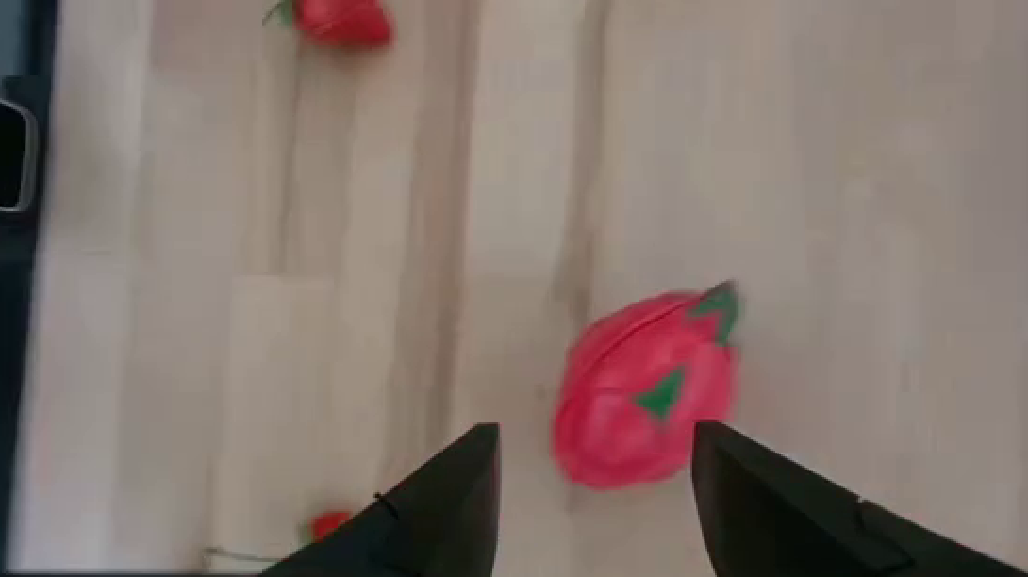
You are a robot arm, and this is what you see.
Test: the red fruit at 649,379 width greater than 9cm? No
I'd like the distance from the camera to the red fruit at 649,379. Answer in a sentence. The depth of the red fruit at 649,379 is 16.6cm.
